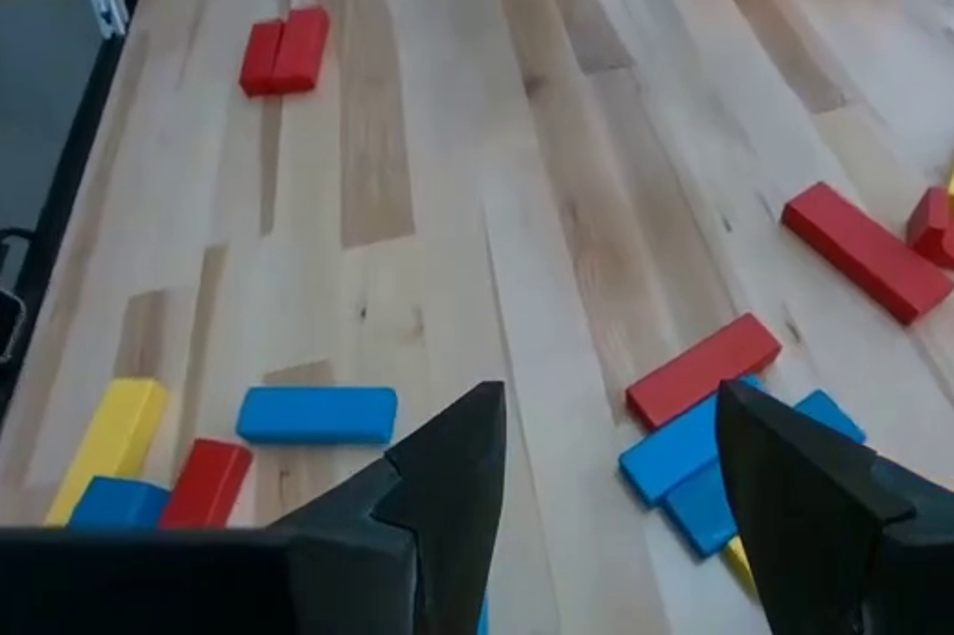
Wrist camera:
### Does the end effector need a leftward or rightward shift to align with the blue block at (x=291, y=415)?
Left

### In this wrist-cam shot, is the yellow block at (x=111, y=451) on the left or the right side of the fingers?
Left

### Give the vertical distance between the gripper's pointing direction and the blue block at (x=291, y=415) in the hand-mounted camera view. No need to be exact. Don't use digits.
Nine centimetres down

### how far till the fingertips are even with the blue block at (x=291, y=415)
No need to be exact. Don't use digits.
Sixteen centimetres

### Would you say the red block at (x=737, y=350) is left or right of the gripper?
Right

